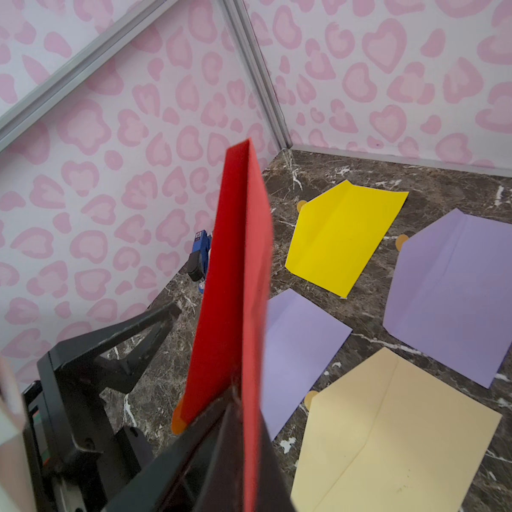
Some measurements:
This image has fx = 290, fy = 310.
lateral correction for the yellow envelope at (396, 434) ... right
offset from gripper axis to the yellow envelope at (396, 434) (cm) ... 17.9 to the right / 23.4 down
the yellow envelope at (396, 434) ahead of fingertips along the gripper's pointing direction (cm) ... 15.2
